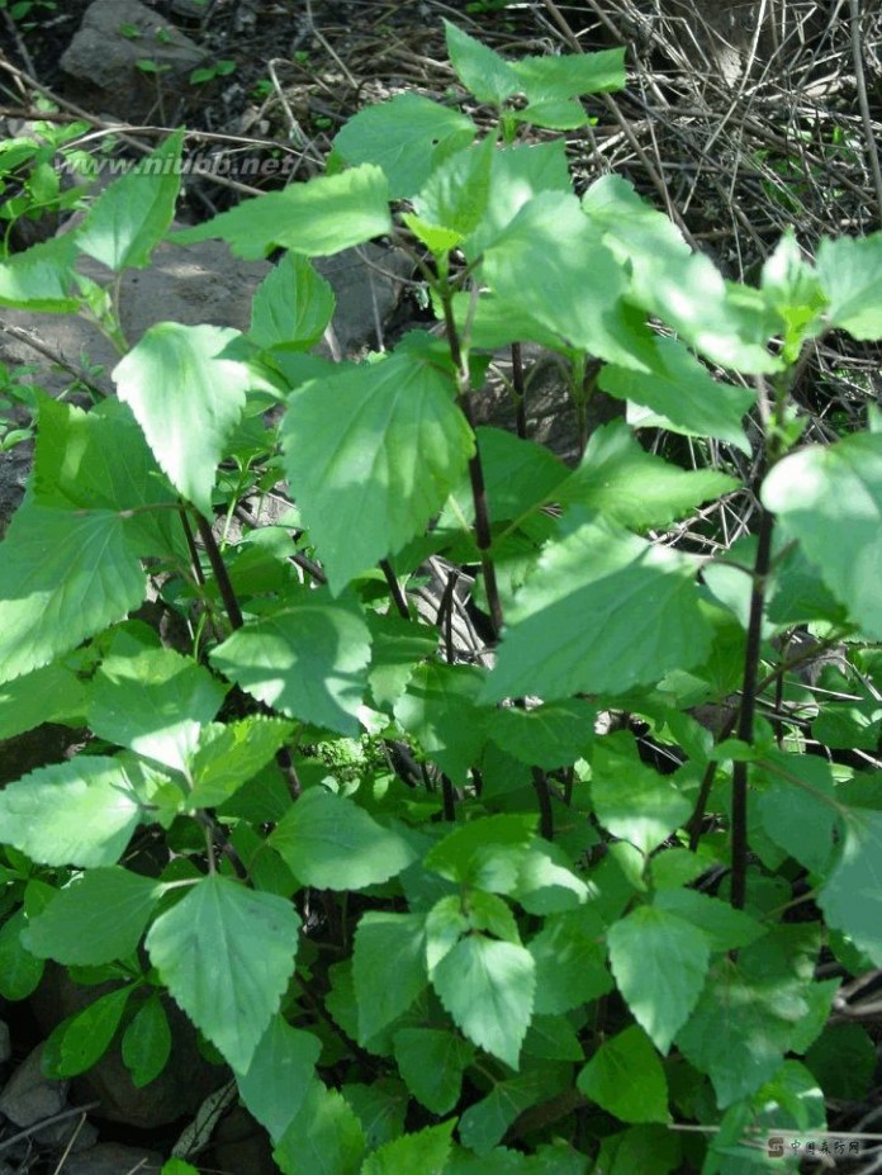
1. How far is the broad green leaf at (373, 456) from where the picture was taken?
66.7 centimetres.
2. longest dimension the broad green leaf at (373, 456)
9.5 centimetres.
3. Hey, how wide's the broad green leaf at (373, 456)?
6.7 centimetres.
